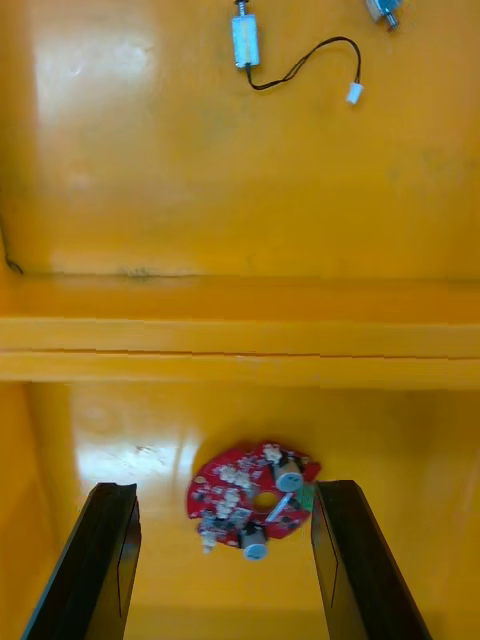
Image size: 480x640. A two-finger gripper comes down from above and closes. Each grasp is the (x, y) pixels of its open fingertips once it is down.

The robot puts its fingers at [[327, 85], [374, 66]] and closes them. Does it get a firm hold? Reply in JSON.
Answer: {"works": true}

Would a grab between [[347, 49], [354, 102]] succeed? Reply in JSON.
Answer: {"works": false, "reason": "finger_hits_object"}

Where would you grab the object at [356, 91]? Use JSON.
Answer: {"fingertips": [[322, 80], [379, 54]]}

